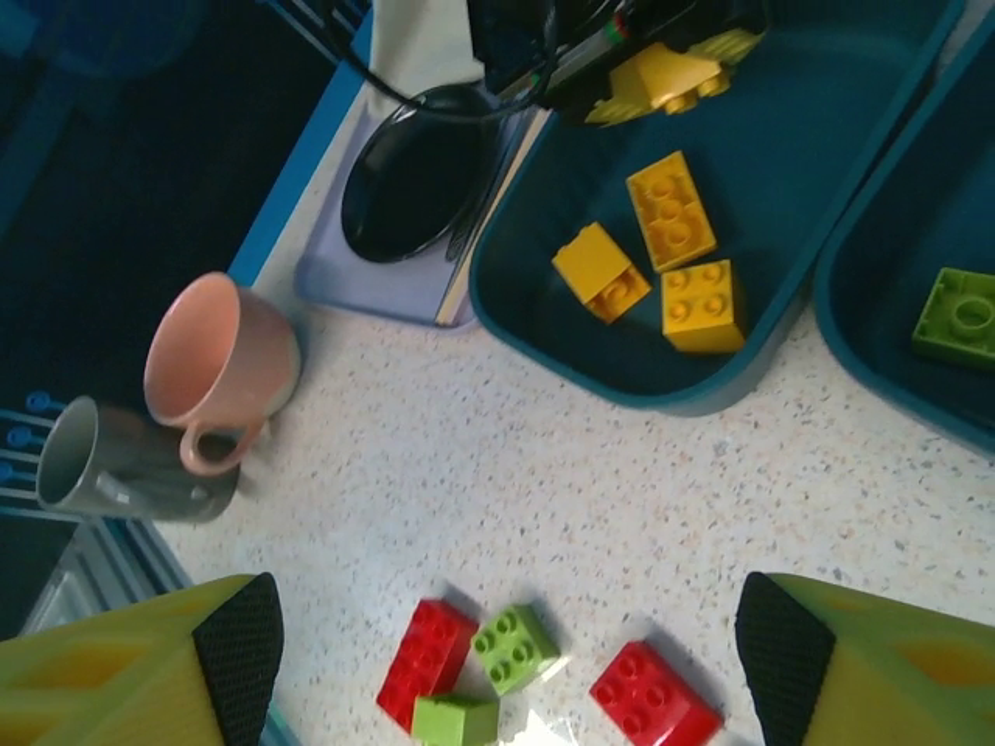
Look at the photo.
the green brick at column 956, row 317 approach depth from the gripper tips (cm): 15.8
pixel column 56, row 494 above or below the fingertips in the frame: above
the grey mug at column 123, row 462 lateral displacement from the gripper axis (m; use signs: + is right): -0.263
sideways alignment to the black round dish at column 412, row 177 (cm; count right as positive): -7.0
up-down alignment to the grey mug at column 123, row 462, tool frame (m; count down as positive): 0.164
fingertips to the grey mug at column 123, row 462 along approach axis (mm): 280
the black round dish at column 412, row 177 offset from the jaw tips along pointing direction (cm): 41.5
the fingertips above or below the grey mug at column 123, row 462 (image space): below
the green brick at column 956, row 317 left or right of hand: right
